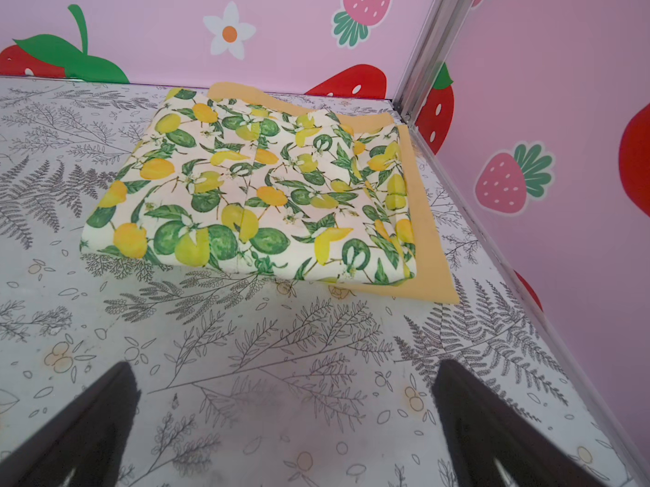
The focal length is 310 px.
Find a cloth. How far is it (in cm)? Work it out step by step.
Position in the image: (246, 188)
Edge pixels: (121, 168), (409, 211)
Size in the image = √((409 - 121)² + (211 - 168)²) = 291 px
True size ≈ 22.7 cm
Distance from the camera = focal length · true size / size in the image = 310 · 22.7 / 291 = 24.2 cm
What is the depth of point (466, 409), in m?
0.080
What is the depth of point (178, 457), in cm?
16.5
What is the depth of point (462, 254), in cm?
29.1
